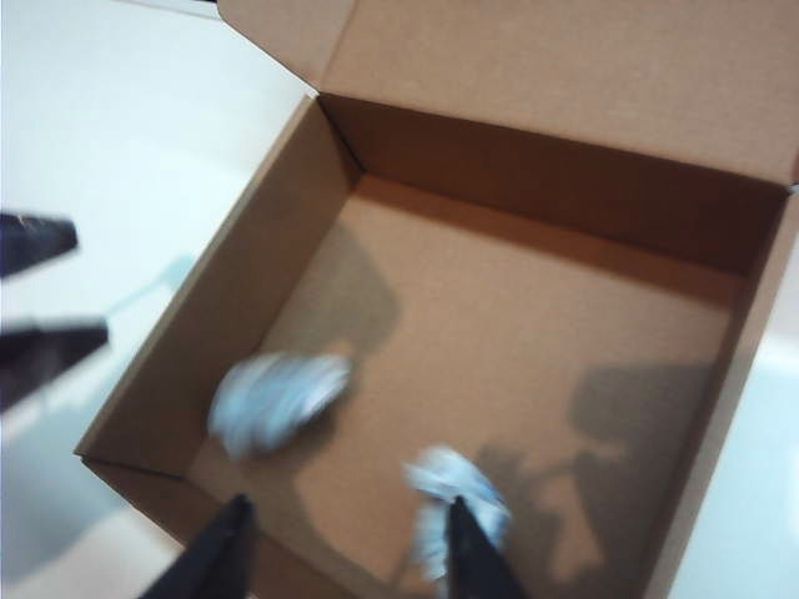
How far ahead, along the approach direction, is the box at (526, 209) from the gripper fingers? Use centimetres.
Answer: 19.0 centimetres
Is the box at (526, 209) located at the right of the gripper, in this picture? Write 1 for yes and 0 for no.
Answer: 1
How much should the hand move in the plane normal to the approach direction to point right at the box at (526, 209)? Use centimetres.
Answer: right by 6.2 centimetres, down by 2.3 centimetres
